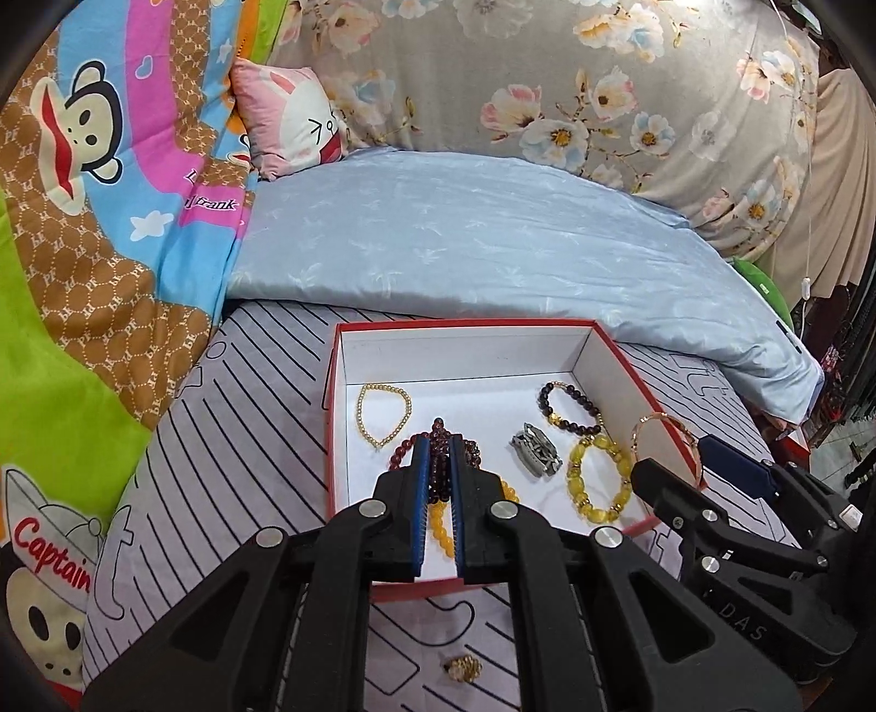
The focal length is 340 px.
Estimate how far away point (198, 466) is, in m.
0.196
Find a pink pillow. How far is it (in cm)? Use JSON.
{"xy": [290, 118], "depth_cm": 60.6}
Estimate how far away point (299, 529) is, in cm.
18.4
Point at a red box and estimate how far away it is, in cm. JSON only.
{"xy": [351, 329], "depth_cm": 24.6}
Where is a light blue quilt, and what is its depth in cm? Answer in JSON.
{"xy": [466, 241], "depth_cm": 45.5}
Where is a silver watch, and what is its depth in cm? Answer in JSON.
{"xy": [537, 451], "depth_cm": 24.0}
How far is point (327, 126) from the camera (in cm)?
73.5
